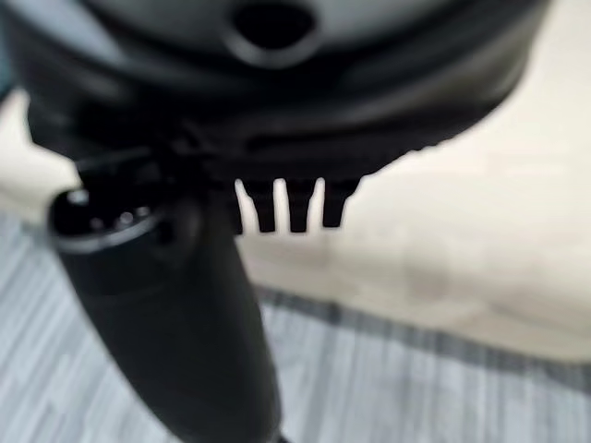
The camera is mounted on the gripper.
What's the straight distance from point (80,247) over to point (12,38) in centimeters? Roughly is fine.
~4 centimeters
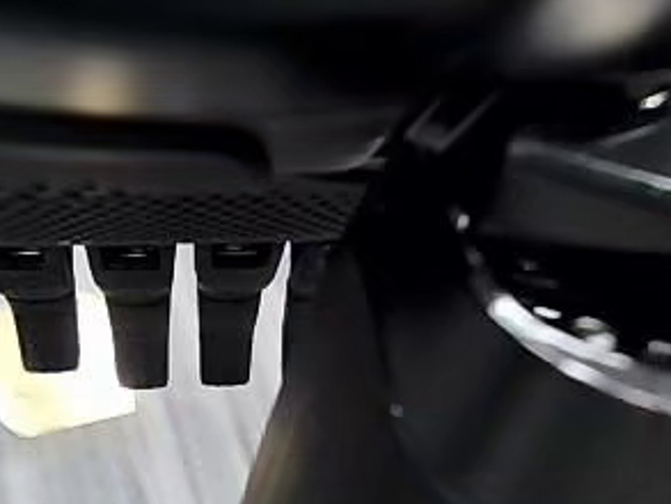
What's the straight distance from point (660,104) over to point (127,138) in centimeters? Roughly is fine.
~5 centimeters
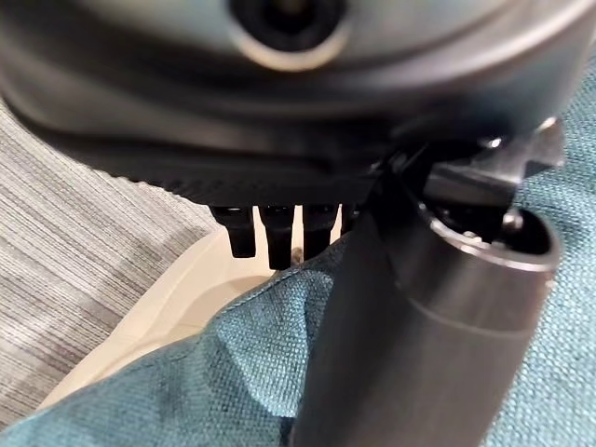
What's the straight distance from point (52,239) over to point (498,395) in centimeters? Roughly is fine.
~73 centimeters
